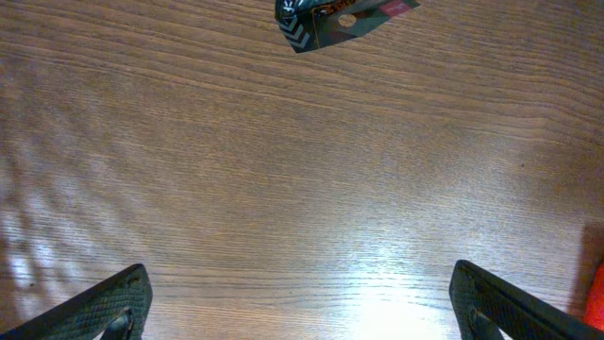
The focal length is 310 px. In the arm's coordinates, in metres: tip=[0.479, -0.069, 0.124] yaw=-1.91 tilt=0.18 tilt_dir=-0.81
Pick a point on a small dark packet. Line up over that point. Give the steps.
Small dark packet: pixel (319, 23)
Going straight down, the gripper lands at: (287, 163)
Offset right in the picture ≈ 0.017 m
Offset up in the picture ≈ 0.090 m
Picture right, in the arm's axes = (cos(yaw), sin(yaw)) = (cos(-1.91), sin(-1.91)) = (-0.333, -0.943)
Picture up, in the arm's axes = (-sin(yaw), cos(yaw)) = (0.943, -0.333)
Move = offset right × picture right + offset up × picture up = 0.017 × (-0.333, -0.943) + 0.090 × (0.943, -0.333) = (0.079, -0.046) m
New position = tip + move = (0.479, -0.069) + (0.079, -0.046) = (0.558, -0.115) m
Distance to move = √(0.079² + (-0.046)²) = 0.091 m
Lined up already (within 0.02 m)? 0.091 ≥ 0.02, so no
